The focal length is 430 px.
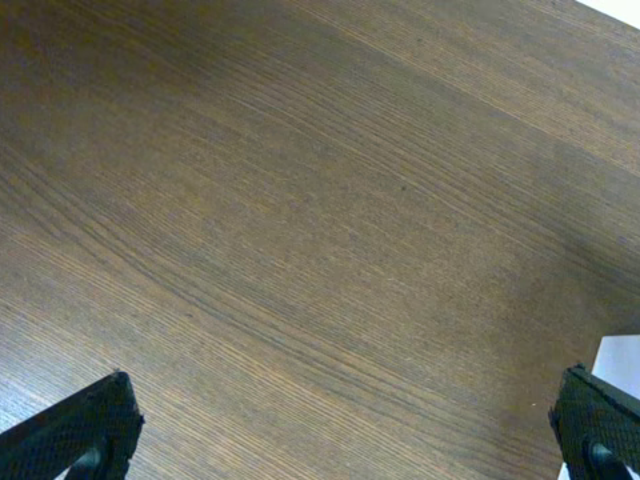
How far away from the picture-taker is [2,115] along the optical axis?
374 millimetres

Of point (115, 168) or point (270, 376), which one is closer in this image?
point (270, 376)

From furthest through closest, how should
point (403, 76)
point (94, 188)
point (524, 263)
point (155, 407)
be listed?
point (403, 76) > point (94, 188) > point (524, 263) > point (155, 407)

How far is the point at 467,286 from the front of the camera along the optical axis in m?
0.331

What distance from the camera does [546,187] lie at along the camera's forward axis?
13.82 inches

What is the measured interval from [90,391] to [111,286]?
10.78 inches

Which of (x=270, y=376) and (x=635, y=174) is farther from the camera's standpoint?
(x=635, y=174)

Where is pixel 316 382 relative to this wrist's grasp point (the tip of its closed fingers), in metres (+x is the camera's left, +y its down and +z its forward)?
(0.008, 0.069, 0.220)

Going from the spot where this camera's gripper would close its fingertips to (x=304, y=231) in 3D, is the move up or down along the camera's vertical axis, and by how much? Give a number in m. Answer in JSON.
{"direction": "up", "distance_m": 0.041}

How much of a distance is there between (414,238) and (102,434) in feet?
0.933

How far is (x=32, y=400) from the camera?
0.315m

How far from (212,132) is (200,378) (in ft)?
0.642

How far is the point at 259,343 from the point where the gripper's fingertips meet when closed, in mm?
237

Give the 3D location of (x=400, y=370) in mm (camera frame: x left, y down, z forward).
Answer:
(-60, 96, 316)

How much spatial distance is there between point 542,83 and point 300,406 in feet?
1.131

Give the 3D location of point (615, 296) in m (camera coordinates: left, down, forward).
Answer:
(-0.235, 0.045, 0.327)

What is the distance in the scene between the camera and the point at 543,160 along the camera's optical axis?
0.358m

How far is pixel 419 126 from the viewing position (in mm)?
368

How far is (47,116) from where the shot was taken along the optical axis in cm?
37.3

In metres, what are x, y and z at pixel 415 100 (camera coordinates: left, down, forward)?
(-0.084, -0.122, 0.374)

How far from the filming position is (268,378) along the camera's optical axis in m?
0.316

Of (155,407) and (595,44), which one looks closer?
(155,407)

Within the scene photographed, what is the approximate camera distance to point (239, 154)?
14.28 inches

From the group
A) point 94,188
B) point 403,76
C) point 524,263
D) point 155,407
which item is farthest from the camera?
point 403,76

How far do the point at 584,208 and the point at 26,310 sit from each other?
444 mm

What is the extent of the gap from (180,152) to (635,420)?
0.355 meters

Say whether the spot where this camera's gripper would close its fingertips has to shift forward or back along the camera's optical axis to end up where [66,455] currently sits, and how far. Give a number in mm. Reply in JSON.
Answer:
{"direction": "back", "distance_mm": 20}
